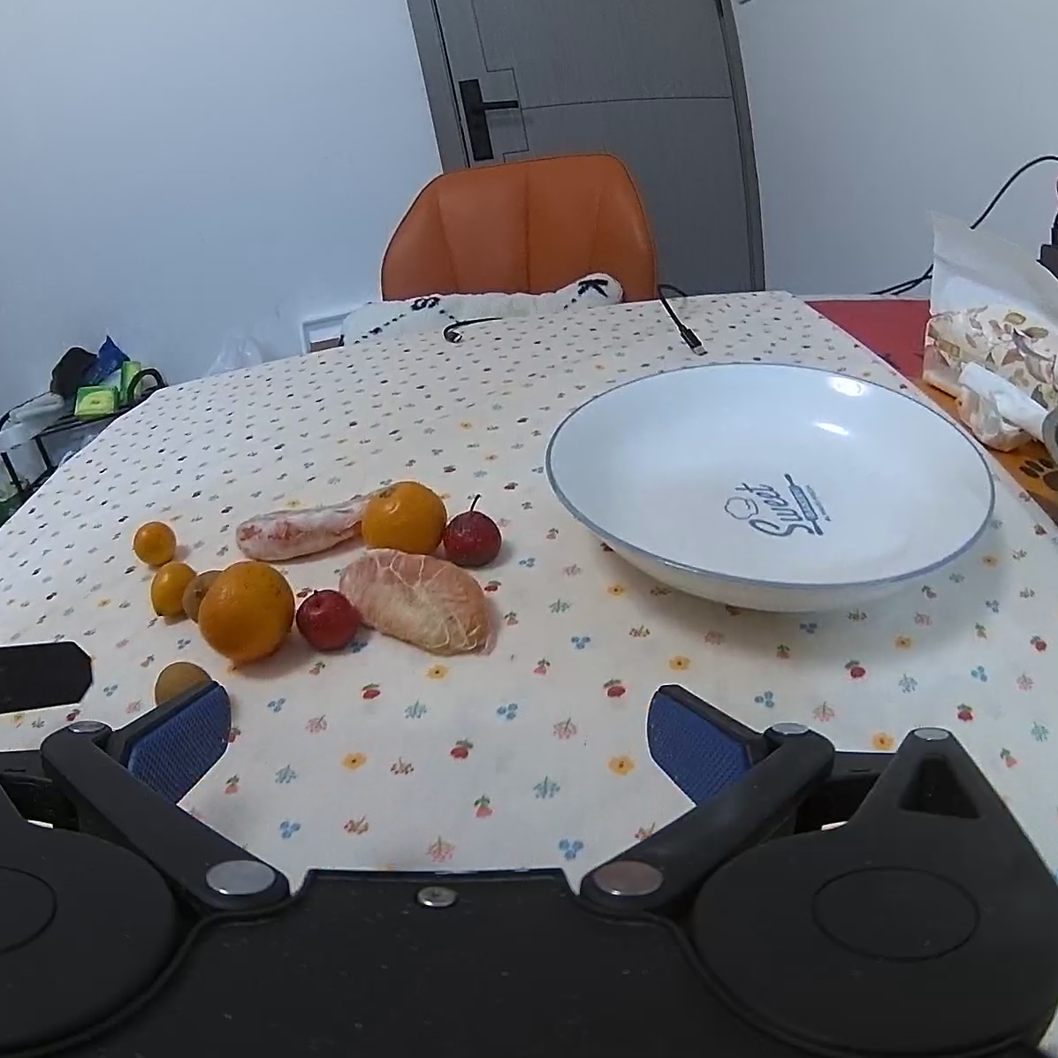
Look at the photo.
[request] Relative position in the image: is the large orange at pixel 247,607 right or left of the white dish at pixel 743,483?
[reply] Left
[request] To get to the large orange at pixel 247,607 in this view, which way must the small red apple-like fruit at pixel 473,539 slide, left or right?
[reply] Left
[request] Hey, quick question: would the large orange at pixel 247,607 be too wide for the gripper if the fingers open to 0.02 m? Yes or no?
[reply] Yes
